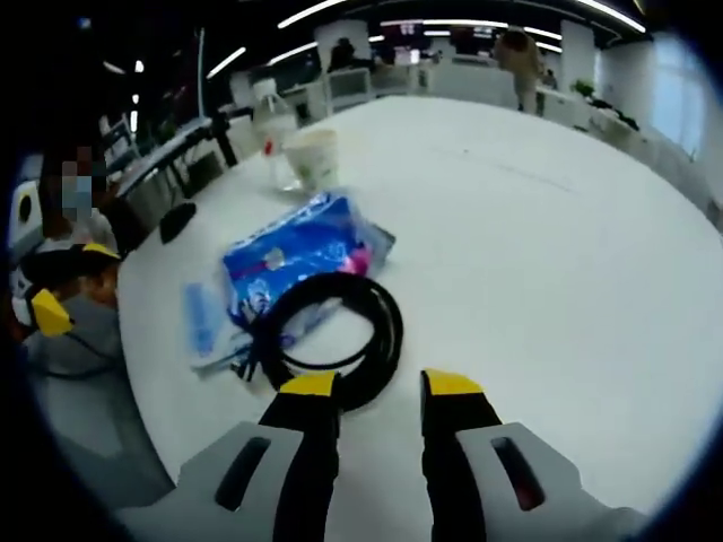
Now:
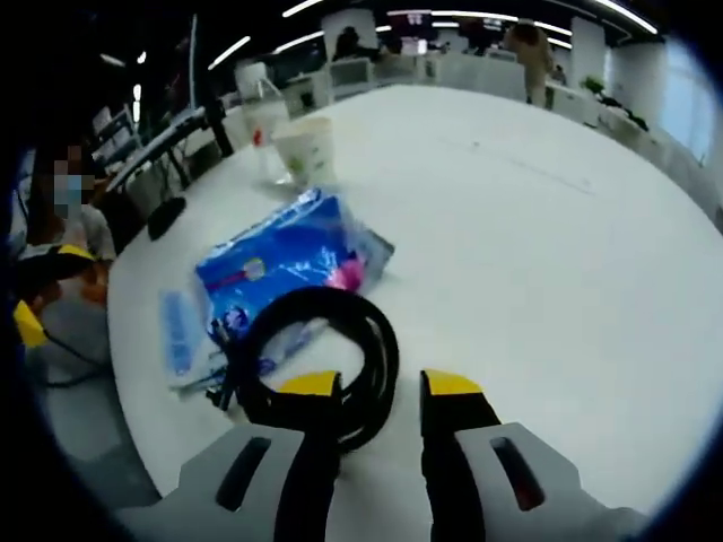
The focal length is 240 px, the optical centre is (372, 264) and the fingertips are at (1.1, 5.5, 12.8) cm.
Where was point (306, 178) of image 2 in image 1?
[314, 184]
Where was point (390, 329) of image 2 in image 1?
[396, 307]
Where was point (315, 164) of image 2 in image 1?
[323, 171]
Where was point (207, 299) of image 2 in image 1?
[231, 287]
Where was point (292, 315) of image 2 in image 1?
[309, 296]
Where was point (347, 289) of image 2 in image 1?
[357, 273]
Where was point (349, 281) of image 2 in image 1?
[359, 267]
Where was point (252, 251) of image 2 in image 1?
[272, 243]
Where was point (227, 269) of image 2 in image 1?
[251, 258]
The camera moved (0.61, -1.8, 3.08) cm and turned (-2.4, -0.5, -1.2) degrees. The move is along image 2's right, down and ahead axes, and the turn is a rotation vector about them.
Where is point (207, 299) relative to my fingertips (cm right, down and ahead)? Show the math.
Match in image 1: (231, 287)
Lens distortion: too large to triangulate
Depth ≈ 15.2 cm
Right of the camera ≈ -12.8 cm
Down from the camera ≈ 2.7 cm
Offset = (right, down, depth) - fingertips = (-12.8, 2.7, 15.2) - (1.1, 5.5, 12.8) = (-13.9, -2.8, 2.4) cm
Would the fingertips close on that exact spot? no
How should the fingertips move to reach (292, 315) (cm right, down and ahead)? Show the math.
Match in image 1: (309, 296)
Lens distortion: small
With the camera's turn undone = (309, 296) rotated by (2.4, 0.5, 1.2) degrees = (311, 284)
Parallax in y = 284 - 315 = -31 px
Pixels from centre = 284 - 264 = 20 px
Depth = (focal length × move down - pixels from centre × move ahead) / parallax = (240 × (-1.8) - 20 × 3.08) / (-31) = (-432 - 61.6) / (-31) = -493.6 / (-31) = 15.9 cm
Right of the camera ≈ -5.7 cm
Down from the camera ≈ 3.6 cm
Offset = (right, down, depth) - fingertips = (-5.7, 3.6, 15.9) - (1.1, 5.5, 12.8) = (-6.8, -1.9, 3.1) cm
Would the fingertips close on that exact spot? no
